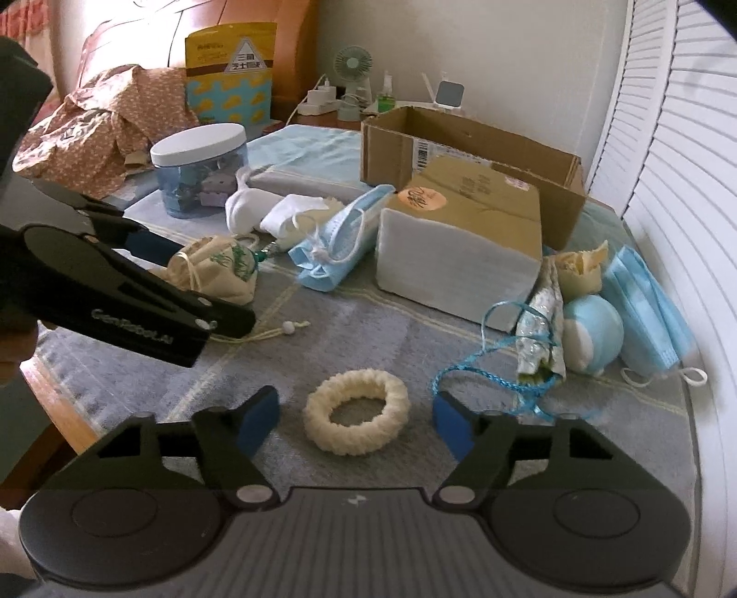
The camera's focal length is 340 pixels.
<question>At what distance from the camera does pixel (266, 358) appear (centimeters)? Roughly is fine. Tell me briefly.</question>
<answer>Maybe 18 cm.</answer>
<question>Camera-to-pixel (405, 82) range (centimeters)? Roughly is fine. Tell me briefly.</question>
<answer>85 cm, roughly.</answer>
<question>need distance pixel (394, 173) to pixel (611, 341)
[centimeters] Roughly is fine. Tell me briefly.</question>
<answer>Best guess: 25 cm.</answer>
<question>Can you tell how far pixel (297, 324) is from the camera (centimeters)? Roughly is fine. Tell me briefly.</question>
<answer>Close to 20 cm.</answer>
<question>For my depth test, please say which of pixel (150, 234) and pixel (104, 332) is the farther object. Tell me briefly.</question>
<answer>My answer is pixel (150, 234).</answer>
<question>how far is pixel (150, 234) from pixel (104, 332) in real life
[centimeters] Roughly is fine. Tell me briefly.</question>
<answer>Around 13 cm, point to point.</answer>
<question>From the camera's point of view, is pixel (611, 341) more than 7.6 cm away? Return a boolean.</question>
<answer>True</answer>
<question>Quick one: depth of pixel (394, 173) (centimeters)? Roughly is fine. Tell me briefly.</question>
<answer>It's 32 cm away.</answer>
